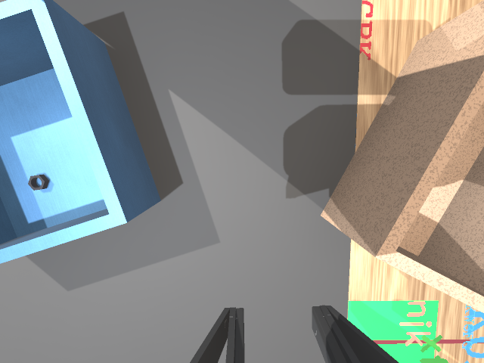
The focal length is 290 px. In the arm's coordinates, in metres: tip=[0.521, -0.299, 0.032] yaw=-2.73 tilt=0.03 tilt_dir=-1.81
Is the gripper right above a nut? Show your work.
Nut: at (34, 184)
Going straight down, the gripper lands at: (254, 223)
Offset right in the image ≈ -0.146 m
Offset up in the image ≈ 0.032 m
Image right, in the arm's axes = (cos(yaw), sin(yaw)) = (cos(-2.73), sin(-2.73)) = (-0.916, -0.400)
Image up, in the arm's axes = (-sin(yaw), cos(yaw)) = (0.400, -0.916)
Move = offset right · image right + offset up · image up = -0.146 · (-0.916, -0.400) + 0.032 · (0.400, -0.916) = (0.147, 0.029) m
Goal = tip + move = (0.521, -0.299) + (0.147, 0.029) = (0.668, -0.270) m
Length of the move = √(0.147² + 0.029²) = 0.150 m
Lined up (within 0.02 m)? 0.150 ≥ 0.02, so no
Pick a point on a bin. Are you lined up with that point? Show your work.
Bin: at (416, 162)
Going straight down, the gripper lands at: (254, 223)
Offset right in the image ≈ 0.068 m
Offset up in the image ≈ 0.043 m
Image right, in the arm's axes = (cos(yaw), sin(yaw)) = (cos(-2.73), sin(-2.73)) = (-0.916, -0.400)
Image up, in the arm's axes = (-sin(yaw), cos(yaw)) = (0.400, -0.916)
Move = offset right · image right + offset up · image up = 0.068 · (-0.916, -0.400) + 0.043 · (0.400, -0.916) = (-0.045, -0.067) m
Goal = tip + move = (0.521, -0.299) + (-0.045, -0.067) = (0.476, -0.366) m
Length of the move = √((-0.045)² + (-0.067)²) = 0.081 m
Lined up (within 0.02 m)? 0.081 ≥ 0.02, so no
